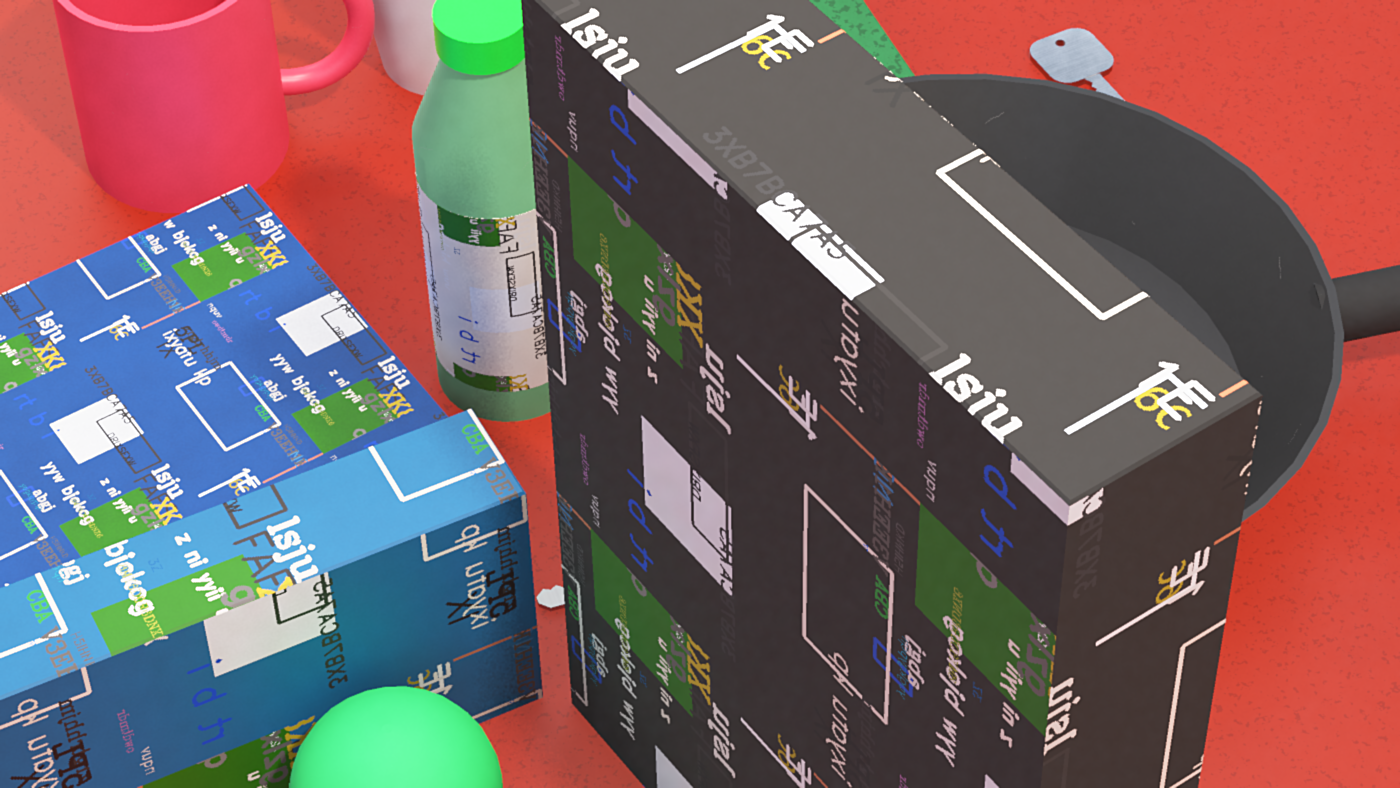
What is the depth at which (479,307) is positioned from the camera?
1.058 metres

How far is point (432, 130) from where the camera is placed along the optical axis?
1017 mm

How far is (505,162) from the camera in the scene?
101.4 cm

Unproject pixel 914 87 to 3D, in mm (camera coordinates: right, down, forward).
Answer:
(76, -109, 1145)

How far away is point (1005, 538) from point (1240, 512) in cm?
5.8

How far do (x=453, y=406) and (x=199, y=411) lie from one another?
8.8 cm

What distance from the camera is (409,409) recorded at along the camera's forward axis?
1071mm

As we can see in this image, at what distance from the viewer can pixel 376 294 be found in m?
1.140

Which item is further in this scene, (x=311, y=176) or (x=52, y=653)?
(x=311, y=176)

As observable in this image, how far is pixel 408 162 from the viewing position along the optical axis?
3.892 ft

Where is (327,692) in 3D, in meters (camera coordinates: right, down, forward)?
(-0.111, 0.089, 0.962)

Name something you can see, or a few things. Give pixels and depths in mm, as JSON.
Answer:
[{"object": "key", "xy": [1074, 60], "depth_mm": 1214}]

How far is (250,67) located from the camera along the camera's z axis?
1142 millimetres

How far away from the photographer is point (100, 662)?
2.970 ft

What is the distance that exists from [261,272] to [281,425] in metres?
0.073

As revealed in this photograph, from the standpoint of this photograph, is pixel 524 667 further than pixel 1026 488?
Yes

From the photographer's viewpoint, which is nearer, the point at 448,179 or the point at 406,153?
the point at 448,179

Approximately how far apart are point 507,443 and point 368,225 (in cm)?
12.0
